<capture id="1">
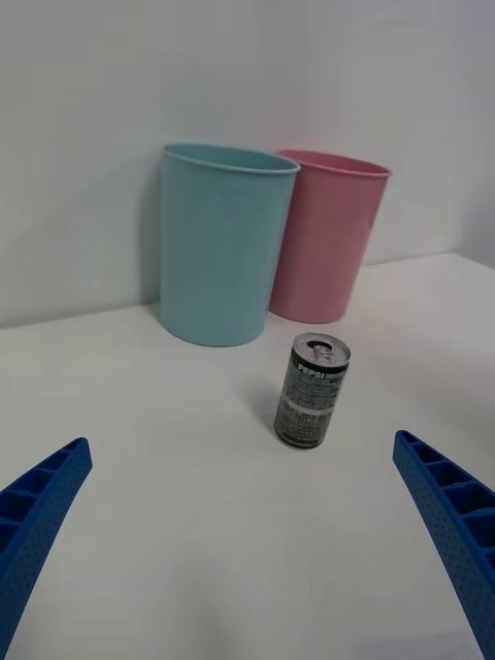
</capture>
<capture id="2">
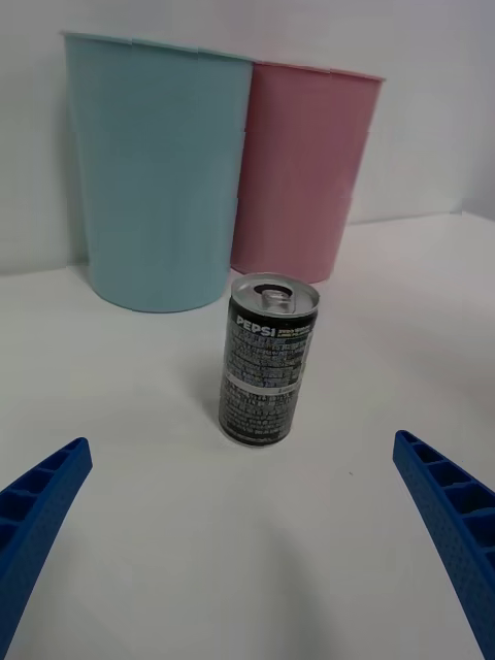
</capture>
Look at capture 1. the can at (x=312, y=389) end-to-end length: 4.5 inches
